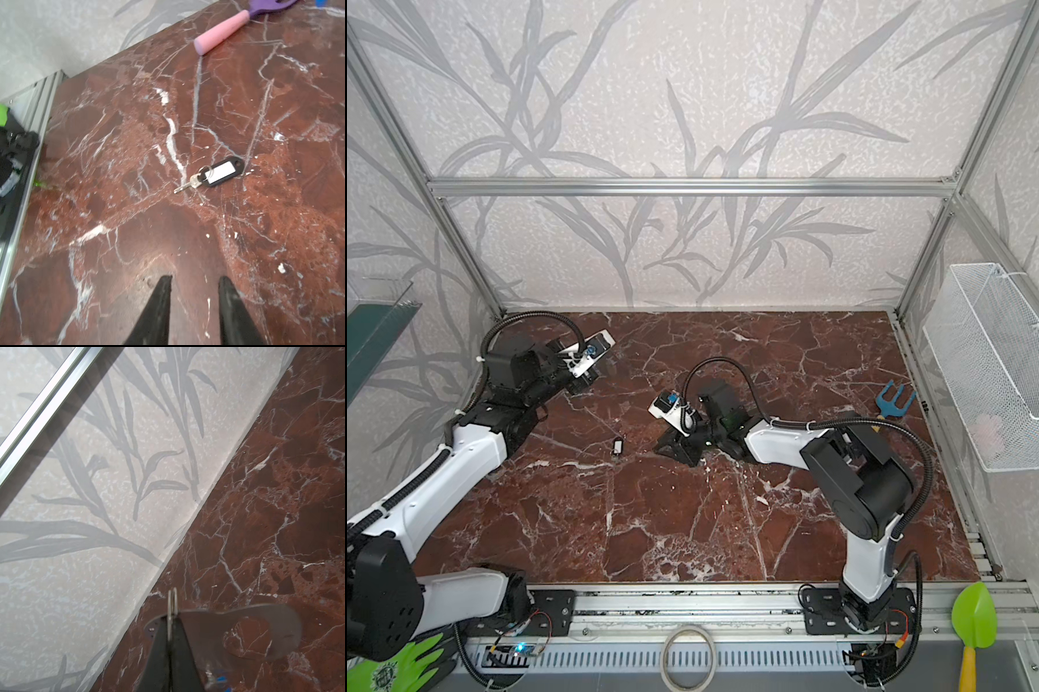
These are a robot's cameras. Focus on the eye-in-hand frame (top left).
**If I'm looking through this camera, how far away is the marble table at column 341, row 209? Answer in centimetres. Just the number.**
14.6

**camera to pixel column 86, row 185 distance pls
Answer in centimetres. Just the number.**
27.9

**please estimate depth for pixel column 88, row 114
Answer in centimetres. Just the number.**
37.3

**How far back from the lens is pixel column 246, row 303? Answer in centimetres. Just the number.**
14.3

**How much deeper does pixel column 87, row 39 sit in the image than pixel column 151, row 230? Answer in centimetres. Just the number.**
29.0

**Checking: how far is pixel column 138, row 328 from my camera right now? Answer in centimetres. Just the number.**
6.4

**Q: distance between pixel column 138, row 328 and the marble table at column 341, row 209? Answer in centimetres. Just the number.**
17.2

